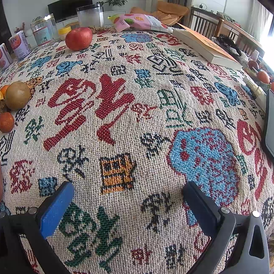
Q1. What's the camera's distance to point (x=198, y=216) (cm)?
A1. 7.3 cm

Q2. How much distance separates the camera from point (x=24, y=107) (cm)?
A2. 15.1 cm

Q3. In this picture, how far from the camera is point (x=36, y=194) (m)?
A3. 0.094 m

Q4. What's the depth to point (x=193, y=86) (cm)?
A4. 18.1 cm

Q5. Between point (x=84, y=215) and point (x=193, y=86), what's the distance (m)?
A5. 0.220 m

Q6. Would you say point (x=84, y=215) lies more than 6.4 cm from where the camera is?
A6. Yes

